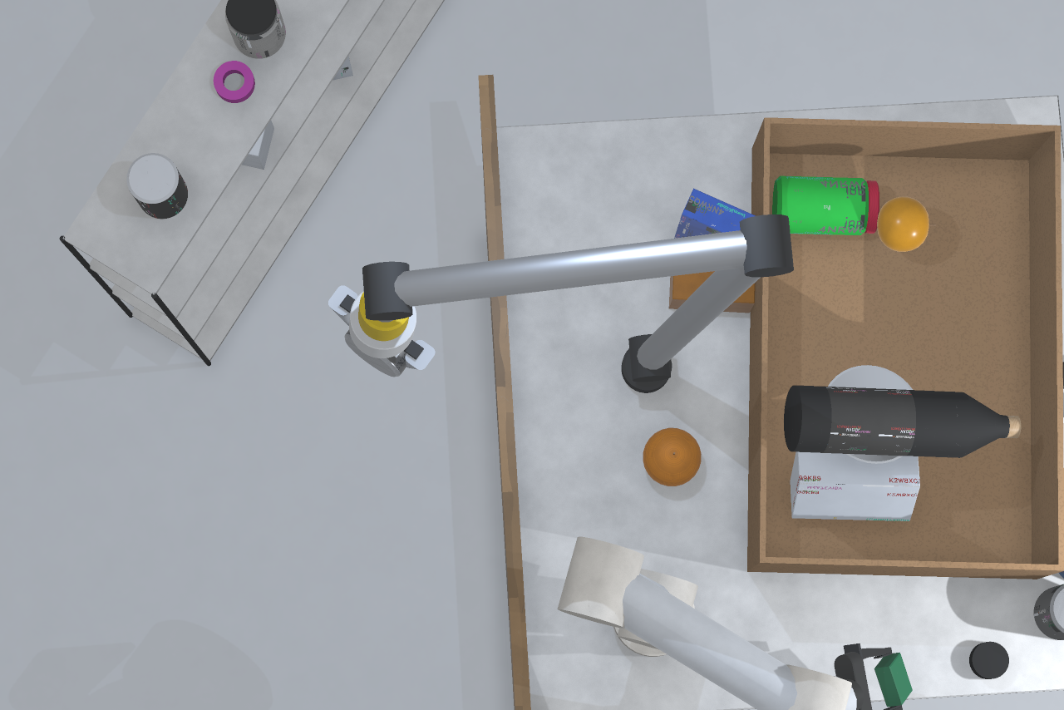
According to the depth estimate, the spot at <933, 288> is 11.2 ft from the camera.
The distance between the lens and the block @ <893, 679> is 10.5 ft.
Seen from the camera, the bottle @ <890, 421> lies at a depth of 10.4 ft.
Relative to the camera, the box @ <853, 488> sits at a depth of 10.7 ft.
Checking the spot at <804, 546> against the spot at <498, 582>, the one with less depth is the spot at <804, 546>.
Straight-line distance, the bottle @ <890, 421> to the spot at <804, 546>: 0.9 ft.
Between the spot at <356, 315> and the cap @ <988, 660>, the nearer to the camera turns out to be the spot at <356, 315>.
